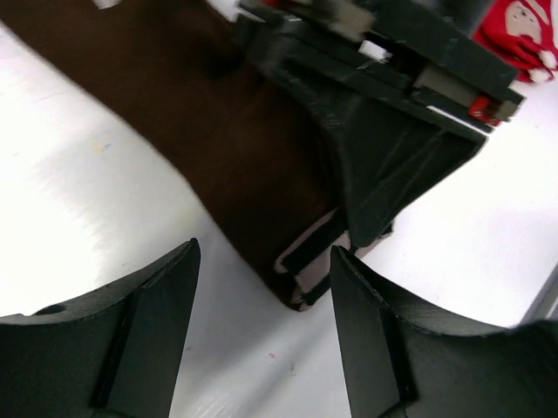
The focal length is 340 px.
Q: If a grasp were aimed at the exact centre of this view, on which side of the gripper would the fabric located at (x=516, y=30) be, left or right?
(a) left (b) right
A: (b)
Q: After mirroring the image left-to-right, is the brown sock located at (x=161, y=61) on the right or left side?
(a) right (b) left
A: (a)
